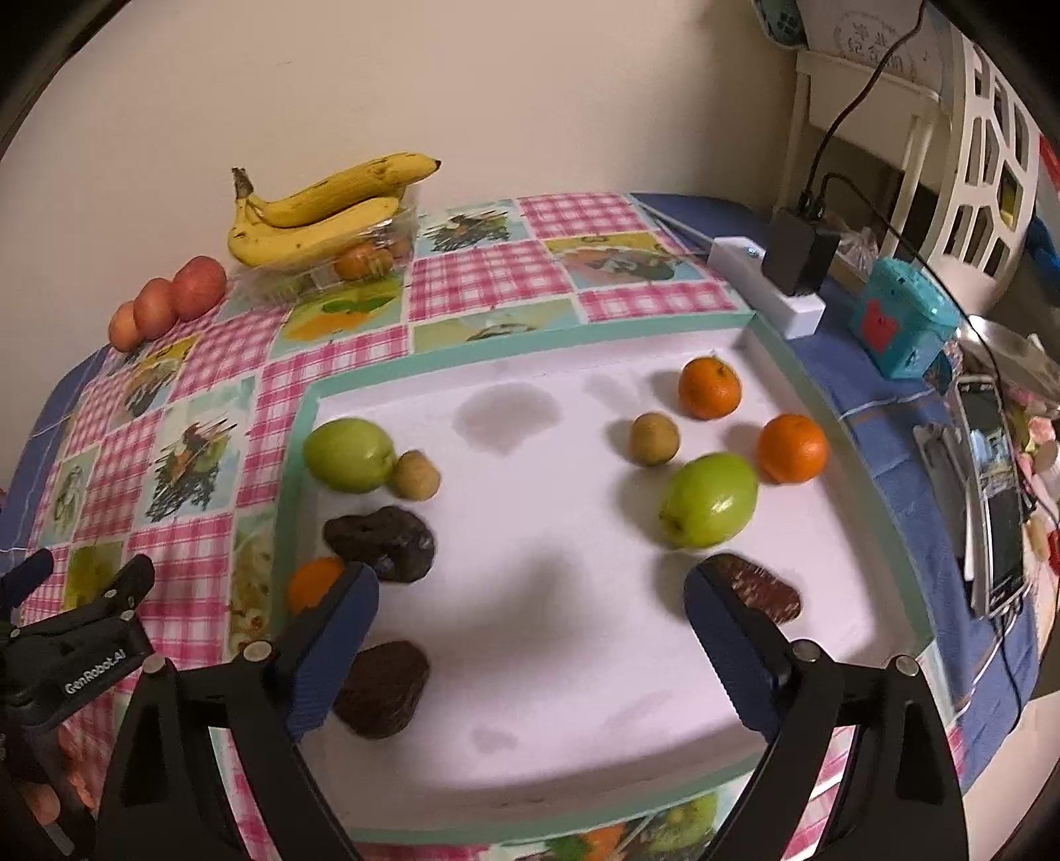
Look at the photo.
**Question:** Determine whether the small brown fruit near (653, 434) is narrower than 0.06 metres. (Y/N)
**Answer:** Y.

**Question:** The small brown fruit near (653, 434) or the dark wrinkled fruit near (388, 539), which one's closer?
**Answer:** dark wrinkled fruit

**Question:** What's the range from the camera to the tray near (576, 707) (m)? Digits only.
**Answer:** 0.141

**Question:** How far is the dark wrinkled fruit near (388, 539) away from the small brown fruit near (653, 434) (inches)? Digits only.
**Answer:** 5.1

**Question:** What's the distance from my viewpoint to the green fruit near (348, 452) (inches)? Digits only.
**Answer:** 7.0

